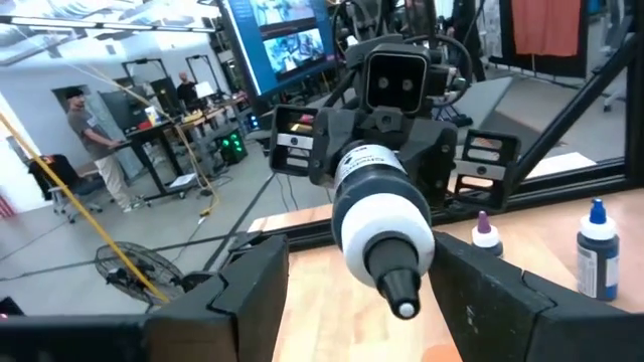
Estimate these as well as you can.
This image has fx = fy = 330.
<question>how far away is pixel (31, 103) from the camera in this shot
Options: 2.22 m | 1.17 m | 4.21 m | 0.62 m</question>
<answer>4.21 m</answer>
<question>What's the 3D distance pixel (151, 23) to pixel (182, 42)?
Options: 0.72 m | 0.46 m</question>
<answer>0.46 m</answer>
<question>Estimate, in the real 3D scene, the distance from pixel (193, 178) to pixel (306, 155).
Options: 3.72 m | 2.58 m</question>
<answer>3.72 m</answer>
